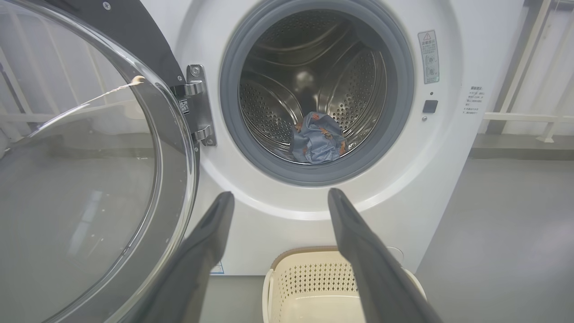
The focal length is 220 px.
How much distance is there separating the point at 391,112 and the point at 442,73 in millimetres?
99

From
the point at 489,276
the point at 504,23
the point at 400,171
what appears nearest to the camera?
the point at 504,23

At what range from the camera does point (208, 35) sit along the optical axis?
14.00 inches

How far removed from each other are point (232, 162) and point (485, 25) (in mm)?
487

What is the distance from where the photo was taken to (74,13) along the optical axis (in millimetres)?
165

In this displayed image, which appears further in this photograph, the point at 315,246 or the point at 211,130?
the point at 315,246

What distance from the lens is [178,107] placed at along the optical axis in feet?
0.91

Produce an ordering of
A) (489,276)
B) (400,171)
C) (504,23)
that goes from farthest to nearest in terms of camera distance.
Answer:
(489,276) → (400,171) → (504,23)

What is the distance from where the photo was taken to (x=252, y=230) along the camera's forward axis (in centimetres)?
54.1

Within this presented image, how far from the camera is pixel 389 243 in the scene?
532 millimetres

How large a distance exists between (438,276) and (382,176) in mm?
426

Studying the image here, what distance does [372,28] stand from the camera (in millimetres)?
337

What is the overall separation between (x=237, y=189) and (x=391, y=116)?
1.149ft

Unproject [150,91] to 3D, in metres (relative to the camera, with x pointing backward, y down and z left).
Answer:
(-0.253, -0.096, 0.160)

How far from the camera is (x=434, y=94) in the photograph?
0.38 meters

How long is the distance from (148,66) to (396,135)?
0.42 m

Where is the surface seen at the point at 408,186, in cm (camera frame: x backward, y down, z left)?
(-45.6, 3.0, -25.8)

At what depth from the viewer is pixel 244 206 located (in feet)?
1.67

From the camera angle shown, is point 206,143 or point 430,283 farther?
point 430,283

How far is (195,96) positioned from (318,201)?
331 mm

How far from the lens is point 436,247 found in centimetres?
72.7

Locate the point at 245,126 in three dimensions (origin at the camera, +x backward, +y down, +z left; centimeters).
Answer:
(-43.9, -9.3, 8.3)

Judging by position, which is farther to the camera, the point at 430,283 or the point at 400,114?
the point at 430,283
